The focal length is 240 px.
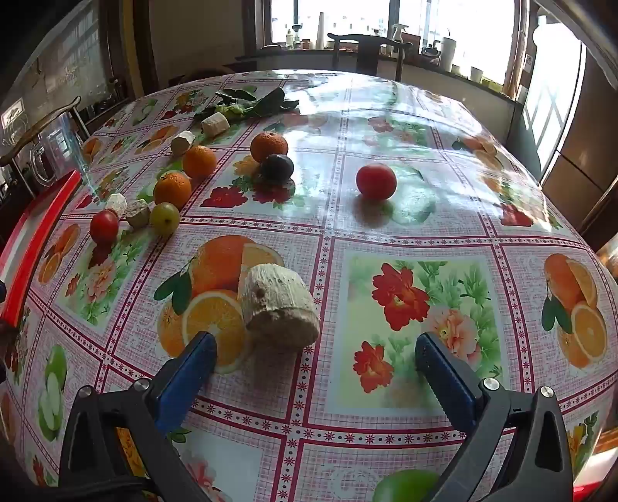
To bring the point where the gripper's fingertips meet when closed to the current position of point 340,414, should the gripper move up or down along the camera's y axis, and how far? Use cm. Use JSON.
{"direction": "down", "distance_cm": 3.1}

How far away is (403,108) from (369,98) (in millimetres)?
59

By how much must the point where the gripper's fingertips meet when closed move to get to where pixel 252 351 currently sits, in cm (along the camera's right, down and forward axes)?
(-3.3, 0.7, -1.7)

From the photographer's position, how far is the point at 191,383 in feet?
0.260

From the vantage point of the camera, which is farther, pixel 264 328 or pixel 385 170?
pixel 385 170

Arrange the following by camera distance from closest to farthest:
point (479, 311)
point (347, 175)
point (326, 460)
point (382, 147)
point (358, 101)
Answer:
point (326, 460) < point (479, 311) < point (347, 175) < point (382, 147) < point (358, 101)

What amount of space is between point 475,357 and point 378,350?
5.4 centimetres

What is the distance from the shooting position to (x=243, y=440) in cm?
8.4

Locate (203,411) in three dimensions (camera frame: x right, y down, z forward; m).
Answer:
(-0.055, 0.071, 0.091)

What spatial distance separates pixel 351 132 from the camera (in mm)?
259

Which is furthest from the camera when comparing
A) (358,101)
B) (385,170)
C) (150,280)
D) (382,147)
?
(358,101)

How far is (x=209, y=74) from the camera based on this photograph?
1182mm

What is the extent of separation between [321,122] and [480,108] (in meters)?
1.515

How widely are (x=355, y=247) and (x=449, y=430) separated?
0.122 metres

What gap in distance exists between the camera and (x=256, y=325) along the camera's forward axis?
97mm

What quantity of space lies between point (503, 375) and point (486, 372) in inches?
0.46

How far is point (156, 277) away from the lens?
138mm

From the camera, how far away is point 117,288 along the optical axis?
130 mm

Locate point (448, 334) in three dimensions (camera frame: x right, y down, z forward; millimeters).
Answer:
(71, 37, 108)

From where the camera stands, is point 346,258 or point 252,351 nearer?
point 252,351

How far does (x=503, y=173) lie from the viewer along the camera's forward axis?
0.214 metres

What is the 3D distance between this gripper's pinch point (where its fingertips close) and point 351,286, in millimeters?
32

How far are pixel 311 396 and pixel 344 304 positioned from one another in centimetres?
5.2

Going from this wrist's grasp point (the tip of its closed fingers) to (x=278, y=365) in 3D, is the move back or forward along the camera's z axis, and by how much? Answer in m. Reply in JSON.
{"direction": "back", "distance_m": 0.021}

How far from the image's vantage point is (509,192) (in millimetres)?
174

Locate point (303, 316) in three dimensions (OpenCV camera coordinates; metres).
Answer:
(-0.005, 0.021, 0.097)

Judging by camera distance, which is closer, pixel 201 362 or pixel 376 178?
pixel 201 362
